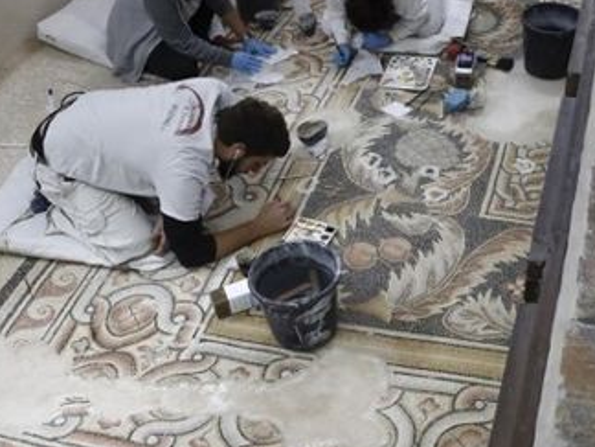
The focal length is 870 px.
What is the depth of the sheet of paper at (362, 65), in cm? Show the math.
Edges: (345, 70), (382, 70)
True size: about 14.3 cm
Apparent size = 382 - 345 = 37 px
Depth = focal length * true size / apparent size = 870 * 14.3 / 37 = 336.2 cm
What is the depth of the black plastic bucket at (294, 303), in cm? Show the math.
Edges: (294, 240), (294, 351)
True size: about 28.8 cm
Apparent size = 351 - 240 = 111 px
Depth = focal length * true size / apparent size = 870 * 28.8 / 111 = 225.7 cm
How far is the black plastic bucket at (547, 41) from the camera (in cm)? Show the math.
Edges: (550, 1), (550, 80)
True size: about 29.1 cm
Apparent size = 80 - 1 = 79 px
Depth = focal length * true size / apparent size = 870 * 29.1 / 79 = 320.5 cm
